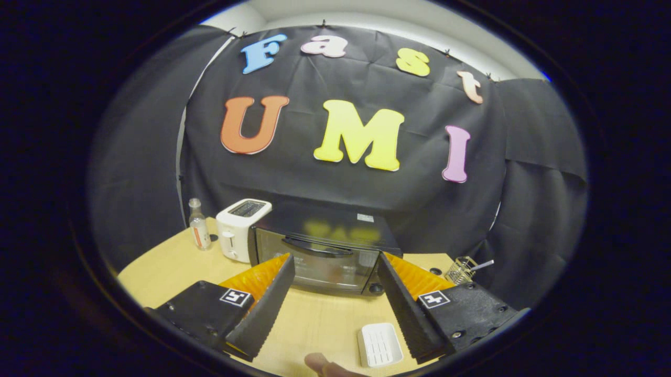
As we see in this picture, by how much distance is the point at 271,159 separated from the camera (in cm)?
63.3

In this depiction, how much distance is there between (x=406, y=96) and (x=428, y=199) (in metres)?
0.561

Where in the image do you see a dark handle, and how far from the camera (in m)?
(317, 247), 0.305 m

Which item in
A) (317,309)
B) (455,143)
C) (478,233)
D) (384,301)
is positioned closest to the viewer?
(317,309)

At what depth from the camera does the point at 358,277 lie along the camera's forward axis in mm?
333

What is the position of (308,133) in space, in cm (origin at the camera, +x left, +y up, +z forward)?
(12.7, 26.0, 63.0)

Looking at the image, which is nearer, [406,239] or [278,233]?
[278,233]

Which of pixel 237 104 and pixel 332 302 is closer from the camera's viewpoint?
pixel 332 302

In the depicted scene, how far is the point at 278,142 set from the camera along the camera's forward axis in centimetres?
62.4

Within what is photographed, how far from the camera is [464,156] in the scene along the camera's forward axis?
2.116 ft

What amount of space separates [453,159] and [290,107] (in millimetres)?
775

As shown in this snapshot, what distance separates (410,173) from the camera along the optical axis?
2.201 feet

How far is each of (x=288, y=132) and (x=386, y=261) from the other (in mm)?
648

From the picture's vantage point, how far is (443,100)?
1.997 ft

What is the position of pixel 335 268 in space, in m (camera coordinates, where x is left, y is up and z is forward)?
(0.010, -0.198, 0.335)

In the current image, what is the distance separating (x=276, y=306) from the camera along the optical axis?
0.079 metres

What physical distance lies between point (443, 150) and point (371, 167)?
35.9cm

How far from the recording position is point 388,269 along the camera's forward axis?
0.113 meters
